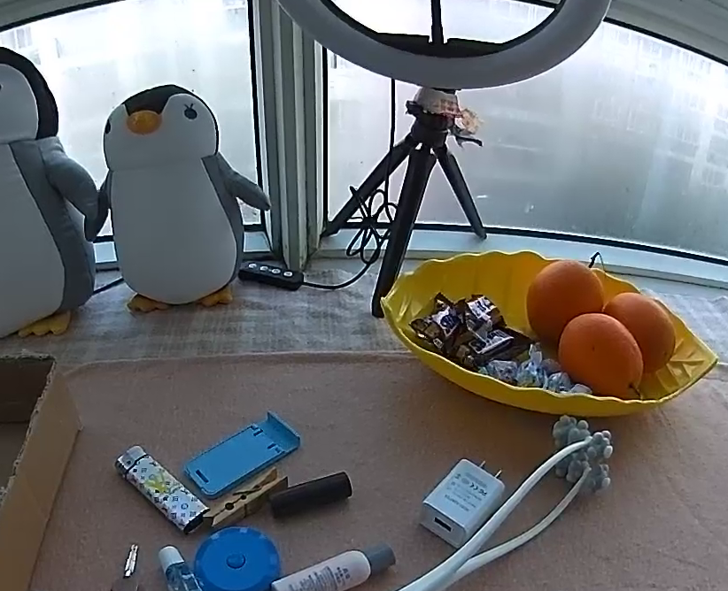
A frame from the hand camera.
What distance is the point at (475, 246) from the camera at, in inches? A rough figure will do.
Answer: Somewhere near 24 inches.
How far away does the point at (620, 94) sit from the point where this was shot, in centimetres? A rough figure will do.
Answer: 57 centimetres.
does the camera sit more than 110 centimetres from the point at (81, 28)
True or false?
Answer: False.
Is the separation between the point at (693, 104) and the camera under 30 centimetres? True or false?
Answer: False.
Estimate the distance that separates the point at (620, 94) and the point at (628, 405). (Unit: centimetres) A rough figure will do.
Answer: I'd say 40 centimetres.
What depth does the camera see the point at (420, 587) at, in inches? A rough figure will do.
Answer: I'd estimate 10 inches.
